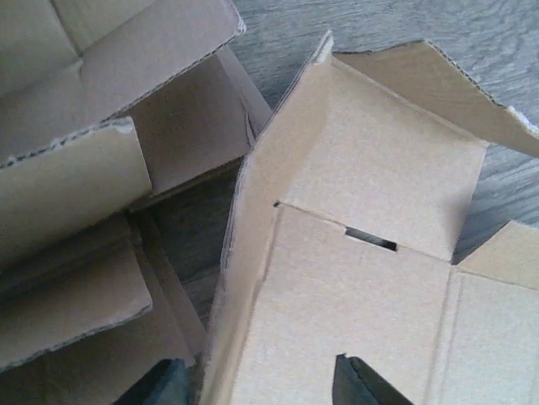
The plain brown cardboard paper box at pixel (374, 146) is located 0.12 m from the end effector's fingertips.
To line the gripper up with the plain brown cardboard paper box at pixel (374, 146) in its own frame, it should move 0.05 m to the right and 0.04 m up.
